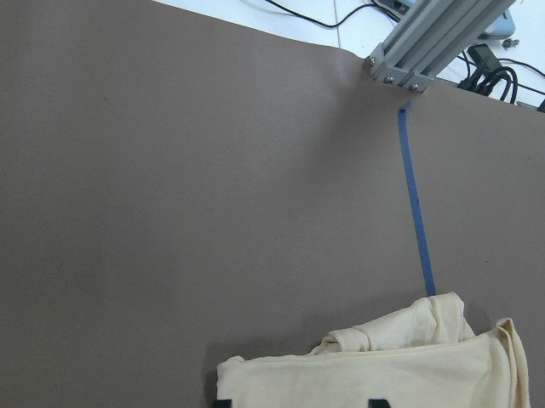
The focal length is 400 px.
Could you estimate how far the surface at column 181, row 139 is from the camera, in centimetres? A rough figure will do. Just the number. 31
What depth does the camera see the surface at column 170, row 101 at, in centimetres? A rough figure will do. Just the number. 32
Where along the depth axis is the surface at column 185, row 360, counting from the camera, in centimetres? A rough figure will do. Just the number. 25
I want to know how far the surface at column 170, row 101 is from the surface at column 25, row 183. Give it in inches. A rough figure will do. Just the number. 5
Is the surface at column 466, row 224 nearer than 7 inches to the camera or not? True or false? False.
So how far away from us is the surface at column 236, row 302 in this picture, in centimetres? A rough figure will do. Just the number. 28
